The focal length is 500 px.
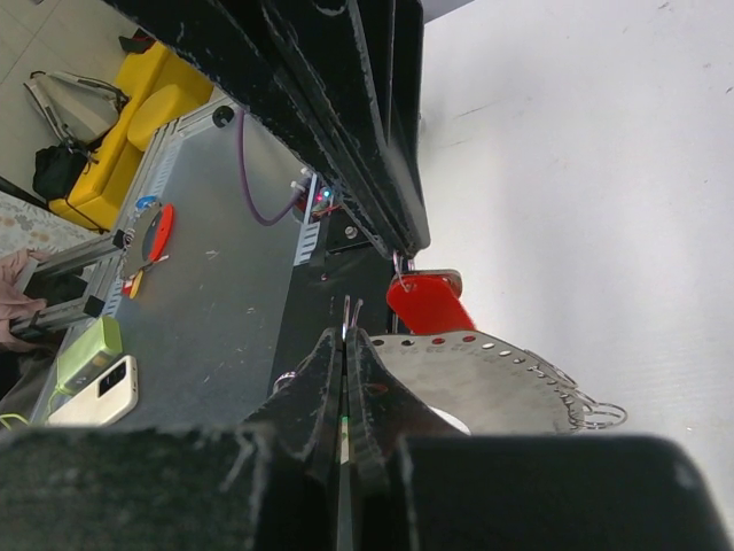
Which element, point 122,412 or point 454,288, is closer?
point 454,288

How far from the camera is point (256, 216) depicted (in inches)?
25.44

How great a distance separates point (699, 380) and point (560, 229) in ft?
0.502

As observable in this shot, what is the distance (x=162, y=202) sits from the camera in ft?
2.684

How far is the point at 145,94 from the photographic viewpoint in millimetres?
2530

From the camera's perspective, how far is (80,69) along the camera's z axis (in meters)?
2.670

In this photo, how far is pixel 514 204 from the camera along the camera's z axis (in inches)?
17.69

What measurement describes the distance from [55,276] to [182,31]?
0.937 meters

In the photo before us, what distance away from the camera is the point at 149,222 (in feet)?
2.598

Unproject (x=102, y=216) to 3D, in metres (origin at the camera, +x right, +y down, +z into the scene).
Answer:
(-1.272, -0.284, 2.328)

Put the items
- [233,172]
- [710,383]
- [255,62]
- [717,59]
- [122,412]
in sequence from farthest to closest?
[233,172], [122,412], [717,59], [710,383], [255,62]

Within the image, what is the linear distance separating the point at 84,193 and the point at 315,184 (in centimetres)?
206.5

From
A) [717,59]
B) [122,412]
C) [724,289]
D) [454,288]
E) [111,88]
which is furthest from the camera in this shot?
[111,88]

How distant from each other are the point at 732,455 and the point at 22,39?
3.159 m

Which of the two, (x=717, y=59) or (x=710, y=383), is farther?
(x=717, y=59)

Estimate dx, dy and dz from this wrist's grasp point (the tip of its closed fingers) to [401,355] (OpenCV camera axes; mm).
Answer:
(18, 8, 18)

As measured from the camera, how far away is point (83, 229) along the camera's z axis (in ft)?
8.088

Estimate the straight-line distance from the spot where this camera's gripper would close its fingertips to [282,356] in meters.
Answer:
0.364

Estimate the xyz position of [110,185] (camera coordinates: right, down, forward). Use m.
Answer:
(-1.214, -0.426, 2.293)

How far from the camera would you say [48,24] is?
254.8cm

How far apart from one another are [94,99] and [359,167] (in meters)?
2.899

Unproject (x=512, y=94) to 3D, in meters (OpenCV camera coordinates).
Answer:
(0.151, -0.189, 0.522)

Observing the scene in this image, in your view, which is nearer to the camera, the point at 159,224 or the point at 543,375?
the point at 543,375

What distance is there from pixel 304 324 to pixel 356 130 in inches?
15.58

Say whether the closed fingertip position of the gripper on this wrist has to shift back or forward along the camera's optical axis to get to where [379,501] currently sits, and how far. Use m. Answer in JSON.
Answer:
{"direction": "back", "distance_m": 0.102}

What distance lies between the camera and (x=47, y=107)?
238.2 cm

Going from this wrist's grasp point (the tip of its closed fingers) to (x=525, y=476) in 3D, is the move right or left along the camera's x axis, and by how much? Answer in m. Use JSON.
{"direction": "right", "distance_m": 0.016}
